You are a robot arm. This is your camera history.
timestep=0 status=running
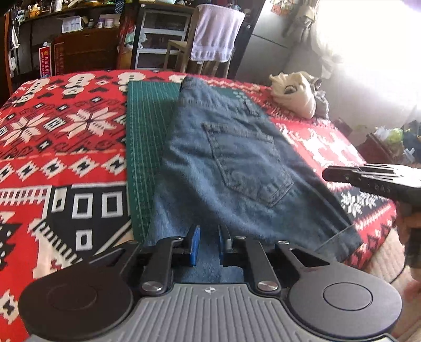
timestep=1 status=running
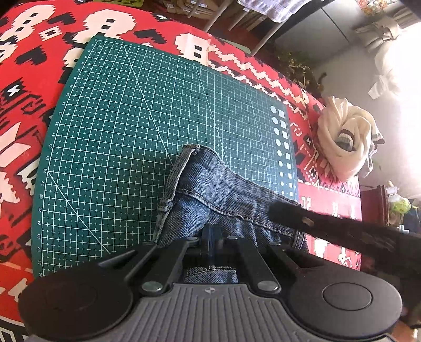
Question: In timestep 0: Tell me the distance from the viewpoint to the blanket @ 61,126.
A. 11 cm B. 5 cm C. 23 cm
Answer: C

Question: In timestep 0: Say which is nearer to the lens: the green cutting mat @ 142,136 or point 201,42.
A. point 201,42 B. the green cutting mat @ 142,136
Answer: B

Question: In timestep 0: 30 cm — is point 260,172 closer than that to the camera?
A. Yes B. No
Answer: A

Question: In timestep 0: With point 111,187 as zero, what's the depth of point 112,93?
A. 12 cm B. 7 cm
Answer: A

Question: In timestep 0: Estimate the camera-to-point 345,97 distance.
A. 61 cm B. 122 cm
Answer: B

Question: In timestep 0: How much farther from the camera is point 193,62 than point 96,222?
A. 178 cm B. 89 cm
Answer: B

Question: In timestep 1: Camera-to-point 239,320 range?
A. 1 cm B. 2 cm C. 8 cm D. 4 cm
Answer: D

